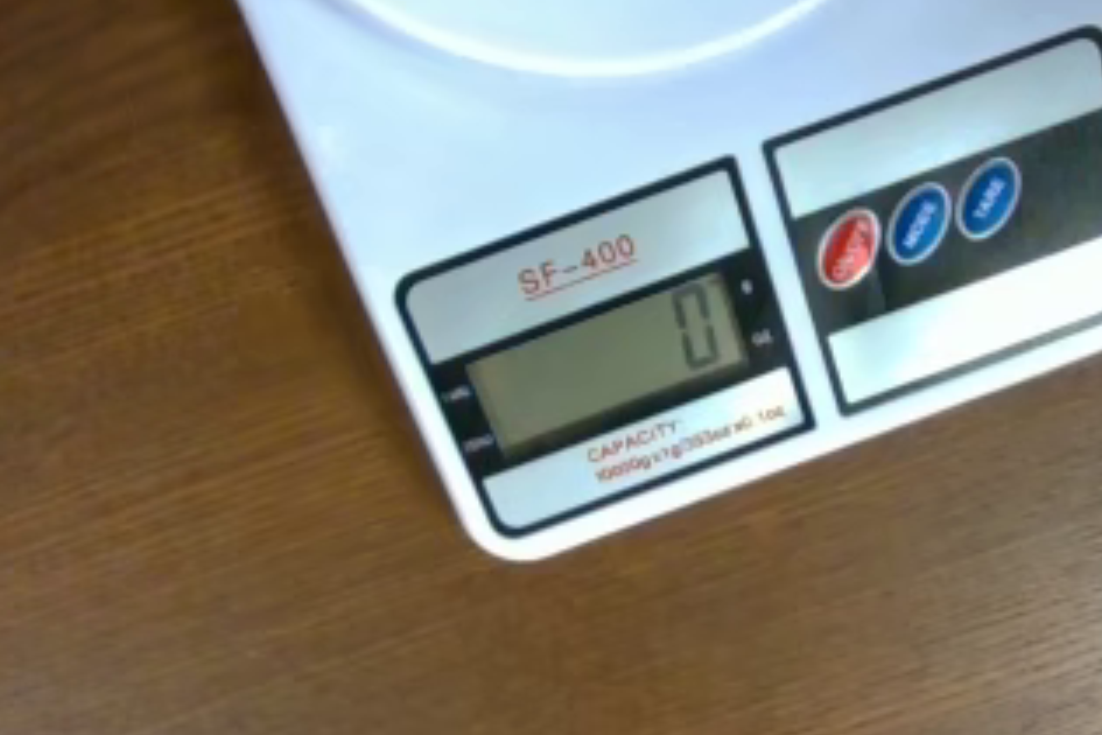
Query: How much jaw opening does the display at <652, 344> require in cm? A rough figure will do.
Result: Approx. 2 centimeters.
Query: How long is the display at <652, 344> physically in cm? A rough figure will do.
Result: Approx. 5 centimeters.
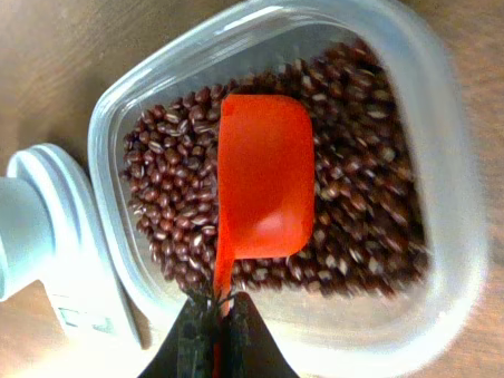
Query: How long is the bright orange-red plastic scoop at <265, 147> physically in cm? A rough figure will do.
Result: Approx. 6 centimeters.
